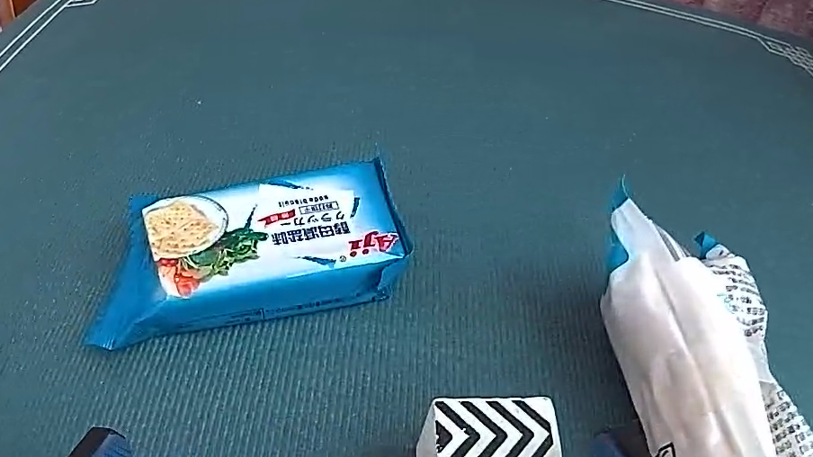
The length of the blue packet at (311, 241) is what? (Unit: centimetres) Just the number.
9.3
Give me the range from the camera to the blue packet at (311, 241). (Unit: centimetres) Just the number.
17.0
